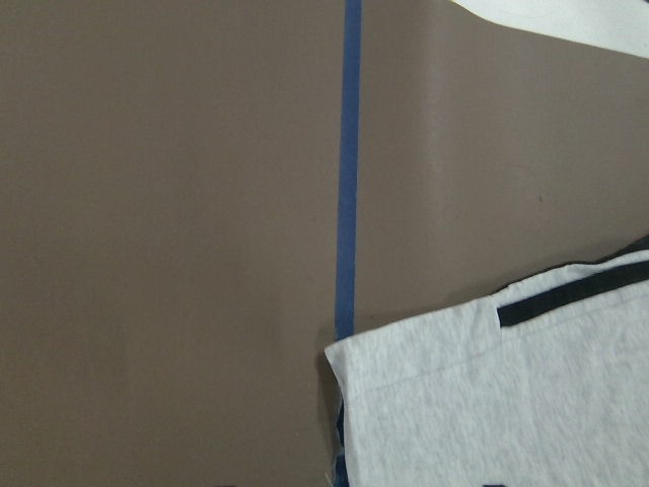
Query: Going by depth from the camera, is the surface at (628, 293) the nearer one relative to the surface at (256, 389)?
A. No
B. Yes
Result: A.
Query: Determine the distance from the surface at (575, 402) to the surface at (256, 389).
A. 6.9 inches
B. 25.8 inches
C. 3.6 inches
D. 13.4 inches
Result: A.
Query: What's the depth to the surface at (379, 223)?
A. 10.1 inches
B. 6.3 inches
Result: A.
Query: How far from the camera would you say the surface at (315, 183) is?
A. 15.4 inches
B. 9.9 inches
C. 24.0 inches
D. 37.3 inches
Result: B.
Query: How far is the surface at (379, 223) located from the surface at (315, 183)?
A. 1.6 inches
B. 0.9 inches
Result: A.
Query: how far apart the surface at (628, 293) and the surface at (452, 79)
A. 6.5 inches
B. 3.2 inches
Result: A.
